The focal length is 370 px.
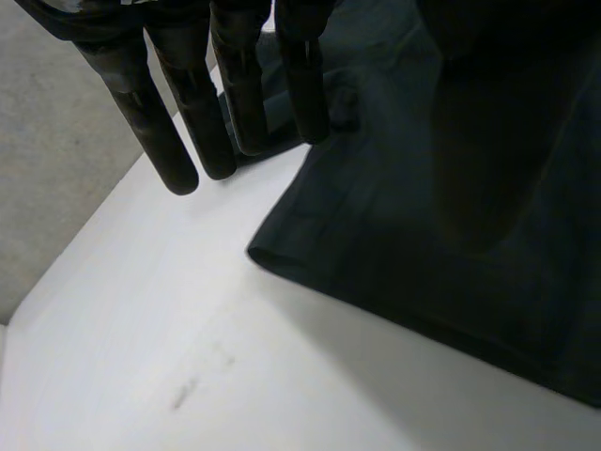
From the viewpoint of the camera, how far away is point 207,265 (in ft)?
1.203

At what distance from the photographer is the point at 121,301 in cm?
45.5

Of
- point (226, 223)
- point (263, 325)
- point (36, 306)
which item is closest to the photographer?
point (263, 325)

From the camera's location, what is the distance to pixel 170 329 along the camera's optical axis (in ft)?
1.148

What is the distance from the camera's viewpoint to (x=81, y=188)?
70.1 centimetres

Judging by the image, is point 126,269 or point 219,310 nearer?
point 219,310

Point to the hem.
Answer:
[282, 254]

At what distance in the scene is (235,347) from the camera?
28.2 centimetres

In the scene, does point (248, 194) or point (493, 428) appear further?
point (248, 194)

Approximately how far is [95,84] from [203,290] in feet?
1.740

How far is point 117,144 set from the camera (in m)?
0.713

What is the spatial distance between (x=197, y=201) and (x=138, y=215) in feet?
0.535

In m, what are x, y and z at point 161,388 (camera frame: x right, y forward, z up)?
(-0.119, 0.313, -0.137)

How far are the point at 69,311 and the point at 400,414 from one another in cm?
52.9

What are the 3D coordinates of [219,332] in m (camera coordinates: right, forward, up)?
(-0.067, 0.302, -0.085)

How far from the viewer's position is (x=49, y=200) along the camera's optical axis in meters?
0.677

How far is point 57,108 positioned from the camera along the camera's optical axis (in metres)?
0.643

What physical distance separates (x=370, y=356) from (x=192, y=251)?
248mm
